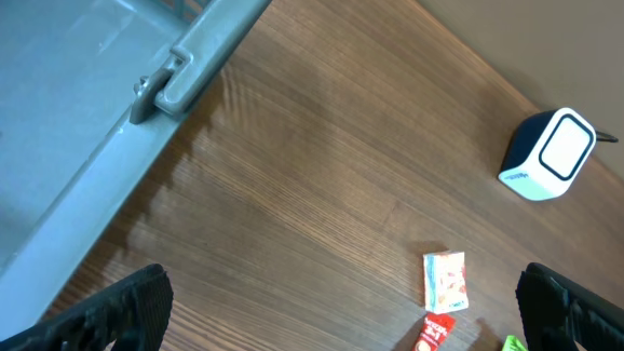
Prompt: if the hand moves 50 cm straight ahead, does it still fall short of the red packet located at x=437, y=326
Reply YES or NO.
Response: NO.

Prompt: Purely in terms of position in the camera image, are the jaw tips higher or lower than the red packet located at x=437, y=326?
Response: Higher.

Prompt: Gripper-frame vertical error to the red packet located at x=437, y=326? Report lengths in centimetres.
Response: Down: 31.8 cm.

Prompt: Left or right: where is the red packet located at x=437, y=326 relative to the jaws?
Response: Right.

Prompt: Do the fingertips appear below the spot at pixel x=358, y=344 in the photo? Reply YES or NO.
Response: NO.

